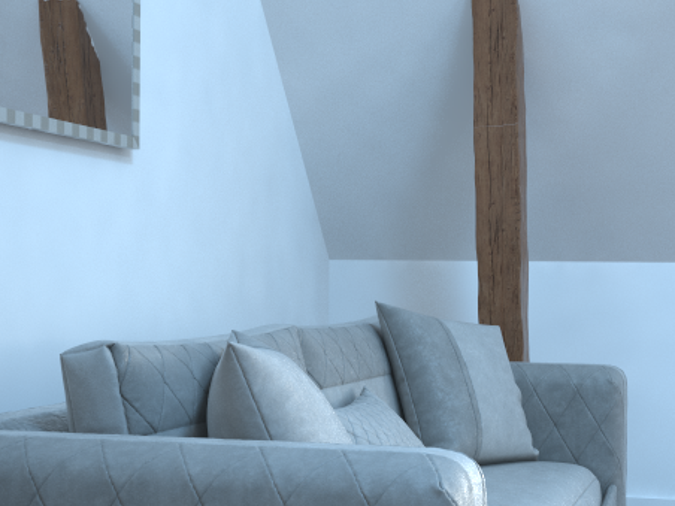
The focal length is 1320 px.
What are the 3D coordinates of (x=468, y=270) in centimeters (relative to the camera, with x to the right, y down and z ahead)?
(52, 7, 519)

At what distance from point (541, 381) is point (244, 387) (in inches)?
77.0

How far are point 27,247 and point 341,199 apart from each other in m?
2.05

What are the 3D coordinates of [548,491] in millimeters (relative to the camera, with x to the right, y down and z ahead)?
(551, 624, 3410)

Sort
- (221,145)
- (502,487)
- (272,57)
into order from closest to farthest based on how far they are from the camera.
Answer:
(502,487) < (221,145) < (272,57)

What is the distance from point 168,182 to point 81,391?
162 cm

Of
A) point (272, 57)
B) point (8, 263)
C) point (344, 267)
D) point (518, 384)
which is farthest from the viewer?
point (344, 267)

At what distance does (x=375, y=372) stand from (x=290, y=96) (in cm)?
153

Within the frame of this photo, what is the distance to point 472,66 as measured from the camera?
461cm

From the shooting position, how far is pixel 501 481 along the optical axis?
3.49 meters

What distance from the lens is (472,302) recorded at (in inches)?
204

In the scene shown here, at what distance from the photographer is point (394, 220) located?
16.9ft

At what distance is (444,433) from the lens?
367 centimetres

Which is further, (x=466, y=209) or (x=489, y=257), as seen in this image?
(x=466, y=209)

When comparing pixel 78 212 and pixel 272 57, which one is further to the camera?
pixel 272 57

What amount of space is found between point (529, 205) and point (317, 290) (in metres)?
0.91

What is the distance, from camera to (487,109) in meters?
4.44

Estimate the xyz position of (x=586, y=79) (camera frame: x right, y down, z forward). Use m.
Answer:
(0.86, -0.60, 4.53)

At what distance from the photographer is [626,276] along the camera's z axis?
499 cm

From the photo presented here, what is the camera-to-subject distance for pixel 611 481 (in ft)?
13.1

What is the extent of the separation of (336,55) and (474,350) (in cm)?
137

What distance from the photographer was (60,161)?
3403mm

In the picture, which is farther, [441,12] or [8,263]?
[441,12]
